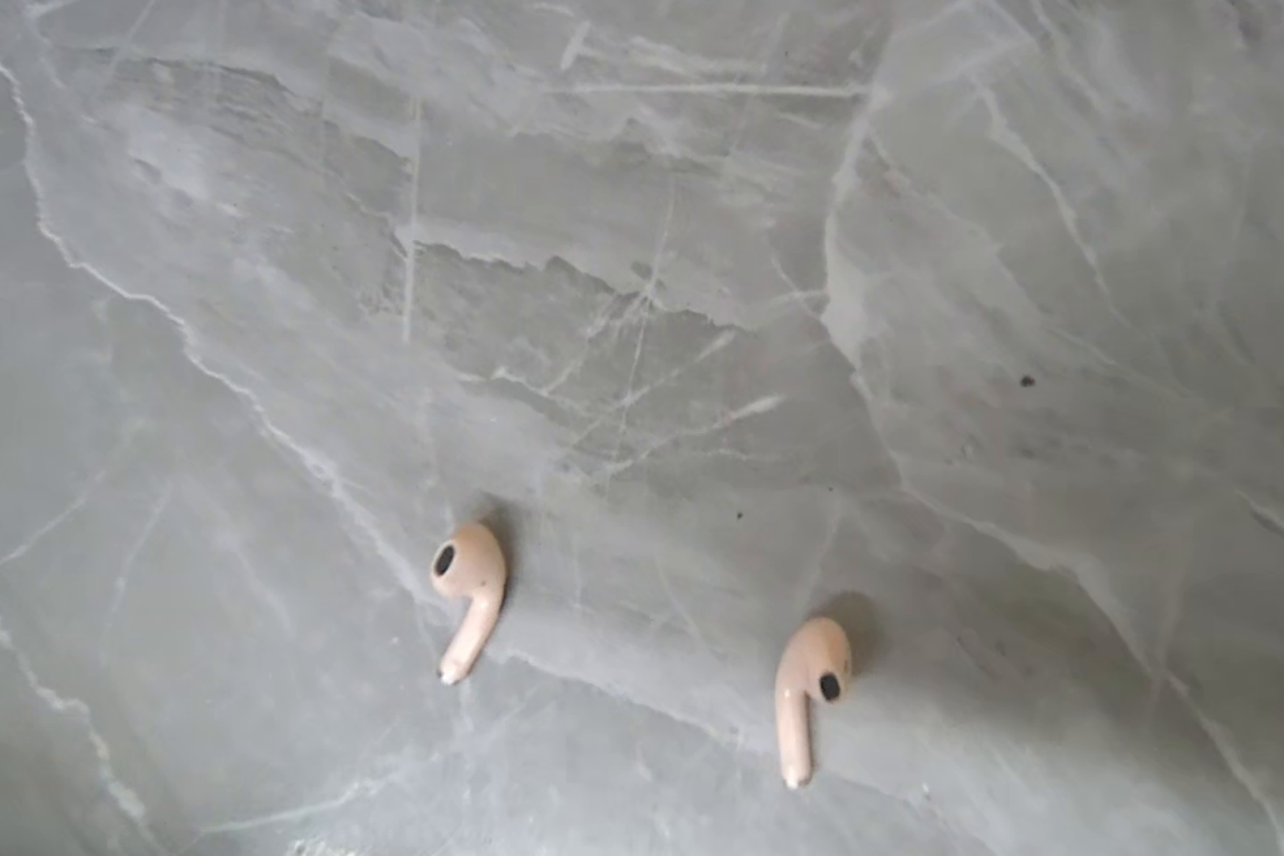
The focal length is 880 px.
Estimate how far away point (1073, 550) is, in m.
0.174
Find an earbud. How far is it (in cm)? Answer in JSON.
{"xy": [817, 649], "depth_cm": 17.6}
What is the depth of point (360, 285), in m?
0.201
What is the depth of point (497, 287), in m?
0.195
